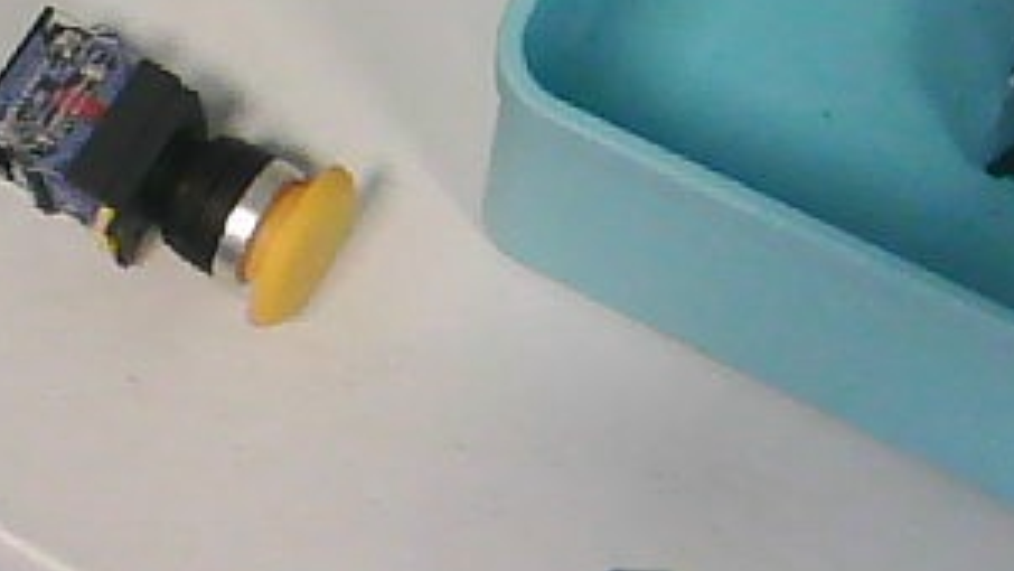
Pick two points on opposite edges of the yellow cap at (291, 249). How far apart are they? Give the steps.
Real size ≈ 3.6 cm
Opposite edges: (252, 322), (336, 168)
Size in pixels = √((336 − 252)² + (322 − 168)²) = 175 px
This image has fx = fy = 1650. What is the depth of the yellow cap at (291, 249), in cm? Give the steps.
Distance = focal length × real size ÷ size in pixels = 1650 × 3.6 ÷ 175 = 33.9 cm
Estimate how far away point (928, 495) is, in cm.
35.6
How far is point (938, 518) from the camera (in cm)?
35.5
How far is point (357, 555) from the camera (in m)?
0.35
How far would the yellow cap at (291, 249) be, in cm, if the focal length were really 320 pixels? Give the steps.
Distance = focal length × real size ÷ size in pixels = 320 × 3.6 ÷ 175 = 6.6 cm
